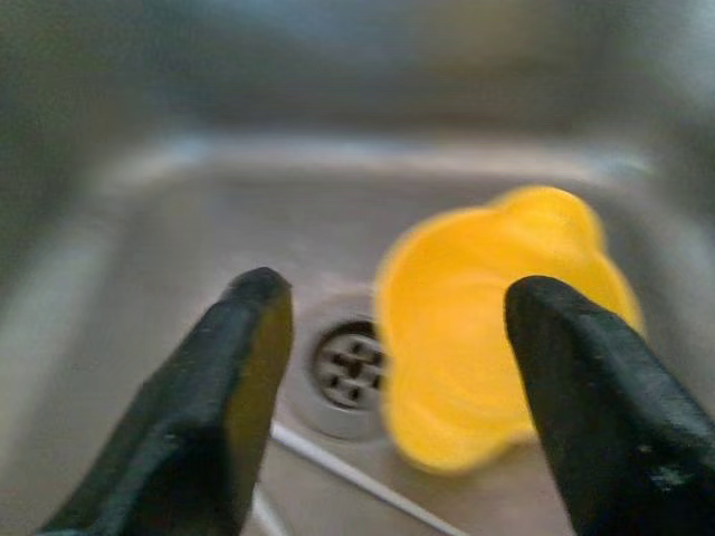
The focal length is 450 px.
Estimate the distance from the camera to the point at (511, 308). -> 0.098 metres
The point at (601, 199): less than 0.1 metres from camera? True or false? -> false
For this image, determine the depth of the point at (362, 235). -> 0.274 metres
